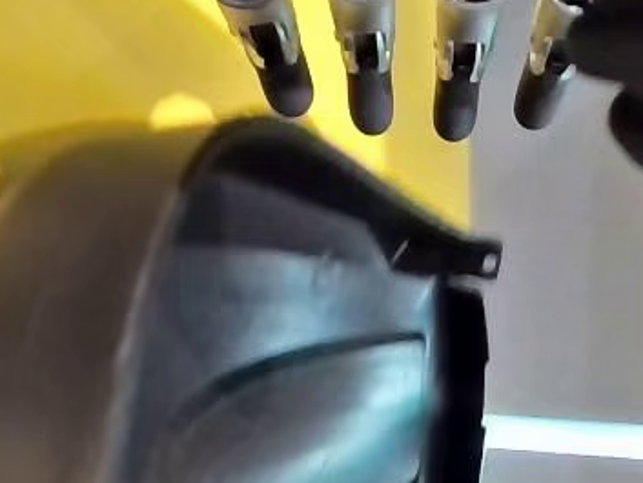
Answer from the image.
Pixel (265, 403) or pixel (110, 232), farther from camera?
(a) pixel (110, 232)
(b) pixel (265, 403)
(b)
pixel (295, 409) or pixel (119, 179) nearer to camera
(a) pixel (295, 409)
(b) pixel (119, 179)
(b)
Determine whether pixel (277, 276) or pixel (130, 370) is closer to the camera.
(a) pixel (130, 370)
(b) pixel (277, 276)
(a)
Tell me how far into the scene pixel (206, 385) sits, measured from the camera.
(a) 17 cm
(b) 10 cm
(a)
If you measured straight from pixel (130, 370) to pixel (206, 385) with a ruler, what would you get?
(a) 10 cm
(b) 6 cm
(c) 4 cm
(a)
